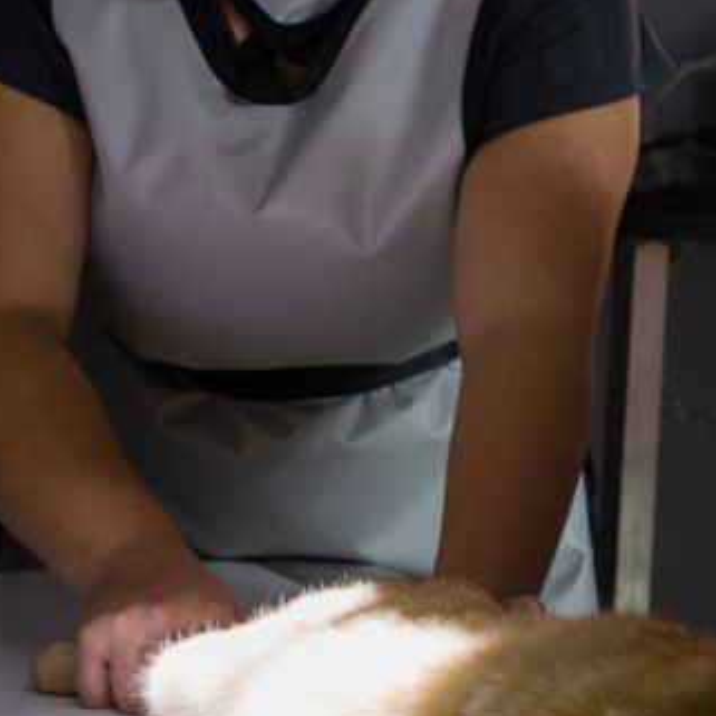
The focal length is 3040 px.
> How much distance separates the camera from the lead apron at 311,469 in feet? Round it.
8 feet
